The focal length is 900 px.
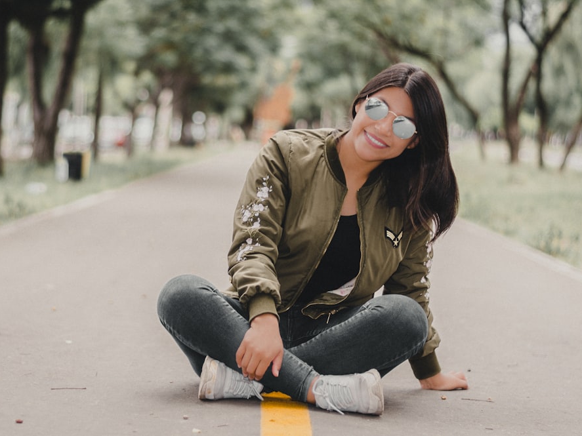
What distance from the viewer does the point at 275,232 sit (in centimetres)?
361

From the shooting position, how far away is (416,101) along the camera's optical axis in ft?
11.9

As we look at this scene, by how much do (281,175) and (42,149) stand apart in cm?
1948

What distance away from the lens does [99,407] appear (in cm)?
368

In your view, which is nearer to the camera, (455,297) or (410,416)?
(410,416)

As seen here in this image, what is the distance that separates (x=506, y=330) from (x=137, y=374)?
2.88 m

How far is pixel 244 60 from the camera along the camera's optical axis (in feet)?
94.9

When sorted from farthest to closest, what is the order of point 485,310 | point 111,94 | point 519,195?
point 111,94 → point 519,195 → point 485,310

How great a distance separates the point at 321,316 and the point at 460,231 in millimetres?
9308

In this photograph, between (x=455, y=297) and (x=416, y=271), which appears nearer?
(x=416, y=271)

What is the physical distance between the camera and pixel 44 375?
14.0ft

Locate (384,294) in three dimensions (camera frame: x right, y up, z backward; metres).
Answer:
(0.42, -0.34, -4.00)

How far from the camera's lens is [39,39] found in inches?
849

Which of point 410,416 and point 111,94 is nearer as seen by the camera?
point 410,416

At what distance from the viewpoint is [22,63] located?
24.8 m

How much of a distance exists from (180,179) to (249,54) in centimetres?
784

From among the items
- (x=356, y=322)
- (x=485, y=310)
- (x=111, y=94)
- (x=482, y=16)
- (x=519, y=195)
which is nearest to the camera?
(x=356, y=322)

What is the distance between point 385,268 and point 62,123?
45.7 metres

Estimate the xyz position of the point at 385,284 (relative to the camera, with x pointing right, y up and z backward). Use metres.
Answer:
(0.43, -0.30, -4.06)

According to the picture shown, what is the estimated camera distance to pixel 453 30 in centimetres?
3201

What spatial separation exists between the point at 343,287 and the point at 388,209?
384 mm

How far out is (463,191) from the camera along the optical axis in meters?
21.0

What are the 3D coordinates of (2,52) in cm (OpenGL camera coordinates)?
(-575, 329, -1779)
